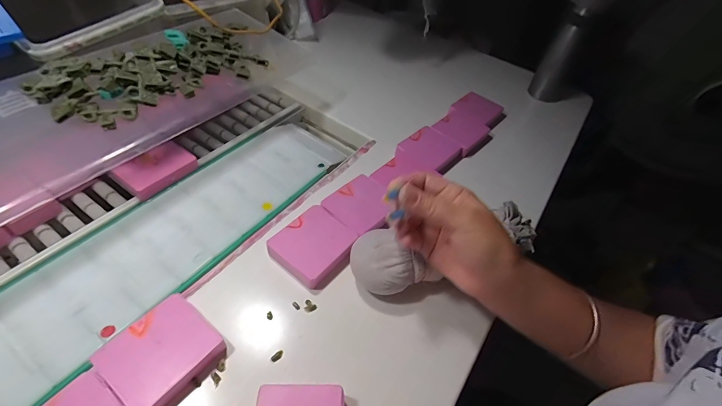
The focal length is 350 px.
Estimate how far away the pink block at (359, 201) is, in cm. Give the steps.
Opposite edges: (336, 219), (384, 186)
Real size ≈ 7.1 cm
Size in the image = sqrt((384 - 336)^2 + (219 - 186)^2) = 58 px
Distance from the camera = focal length * real size / size in the image = 350 * 7.1 / 58 = 42.8 cm
